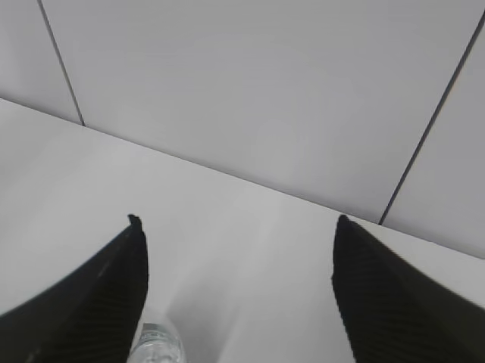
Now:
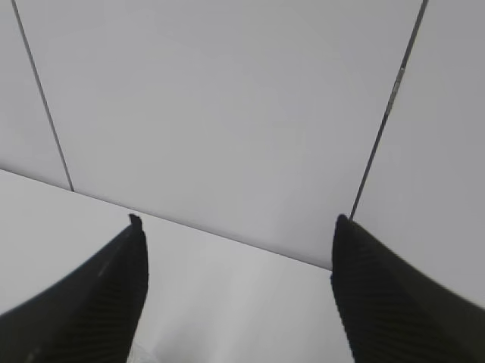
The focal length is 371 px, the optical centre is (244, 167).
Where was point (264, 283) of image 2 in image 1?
[287, 231]
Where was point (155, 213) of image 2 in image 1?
[169, 151]
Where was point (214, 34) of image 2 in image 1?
out of view
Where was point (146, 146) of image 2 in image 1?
[157, 71]
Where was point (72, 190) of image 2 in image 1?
[82, 123]
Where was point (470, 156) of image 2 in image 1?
out of view
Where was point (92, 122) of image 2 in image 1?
[95, 42]
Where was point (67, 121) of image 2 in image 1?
[69, 41]
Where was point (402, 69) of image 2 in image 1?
out of view
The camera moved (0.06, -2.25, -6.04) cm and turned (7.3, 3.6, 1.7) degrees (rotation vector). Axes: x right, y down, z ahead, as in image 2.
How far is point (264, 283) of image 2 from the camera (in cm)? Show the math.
Same point in image 1: (287, 231)
Lens distortion: small
Without the rotation = (287, 231) rotated by (-7.3, -3.6, -1.7) degrees = (267, 280)
Shift in x = 267 - 264 = 3 px, too small to triangulate
Depth by eye ~ 46.0 cm
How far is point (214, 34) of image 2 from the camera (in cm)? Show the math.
Same point in image 1: out of view, so can't triangulate
Depth by eye ~ 34.1 cm
